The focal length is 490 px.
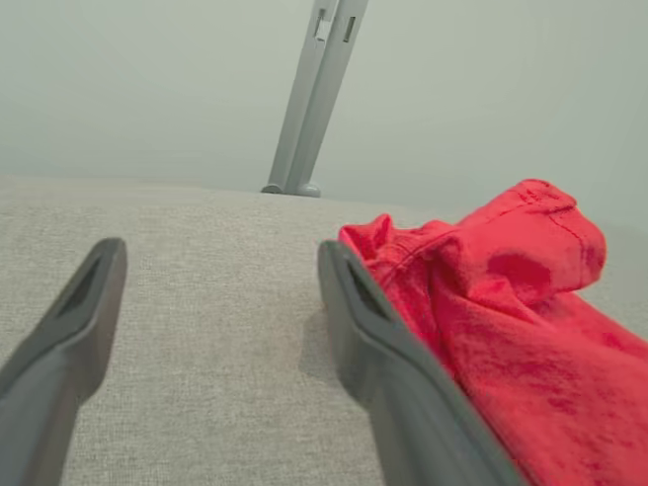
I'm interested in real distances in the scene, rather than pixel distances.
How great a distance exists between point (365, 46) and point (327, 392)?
1.915 ft

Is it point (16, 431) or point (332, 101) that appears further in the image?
point (332, 101)

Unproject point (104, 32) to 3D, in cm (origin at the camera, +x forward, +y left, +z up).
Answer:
(56.7, 27.5, 27.3)

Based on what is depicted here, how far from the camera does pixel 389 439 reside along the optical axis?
2.93 inches

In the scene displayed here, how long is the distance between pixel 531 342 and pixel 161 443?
0.527 feet

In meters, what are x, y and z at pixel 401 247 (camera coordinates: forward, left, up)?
(0.230, -0.033, -0.002)

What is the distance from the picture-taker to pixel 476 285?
9.43 inches

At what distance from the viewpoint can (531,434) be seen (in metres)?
0.216

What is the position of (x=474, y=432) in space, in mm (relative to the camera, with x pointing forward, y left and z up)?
(69, -19, -25)

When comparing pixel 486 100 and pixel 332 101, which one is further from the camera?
pixel 486 100

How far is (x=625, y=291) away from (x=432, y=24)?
0.444m

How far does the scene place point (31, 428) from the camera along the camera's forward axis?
60 mm

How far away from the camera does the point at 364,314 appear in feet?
0.279

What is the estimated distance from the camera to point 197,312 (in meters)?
0.273

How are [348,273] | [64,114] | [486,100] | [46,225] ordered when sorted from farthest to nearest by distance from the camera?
[486,100] → [64,114] → [46,225] → [348,273]

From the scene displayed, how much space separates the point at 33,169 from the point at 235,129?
0.306 meters

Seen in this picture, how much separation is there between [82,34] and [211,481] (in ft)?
1.890

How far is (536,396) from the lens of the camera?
221 mm

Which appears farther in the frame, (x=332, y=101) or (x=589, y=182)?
(x=589, y=182)

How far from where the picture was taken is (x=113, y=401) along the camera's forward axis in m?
0.208

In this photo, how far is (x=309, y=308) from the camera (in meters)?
0.310

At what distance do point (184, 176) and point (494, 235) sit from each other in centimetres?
56.5

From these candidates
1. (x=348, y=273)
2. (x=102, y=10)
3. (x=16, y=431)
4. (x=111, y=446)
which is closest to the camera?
(x=16, y=431)
